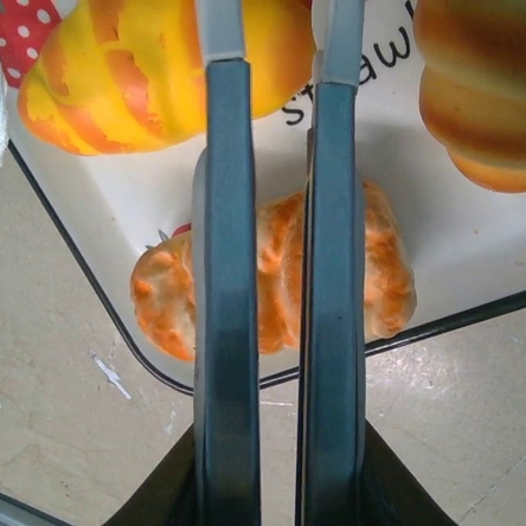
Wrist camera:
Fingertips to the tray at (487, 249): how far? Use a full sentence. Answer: The tray at (487, 249) is located 12.5cm from the end effector's fingertips.
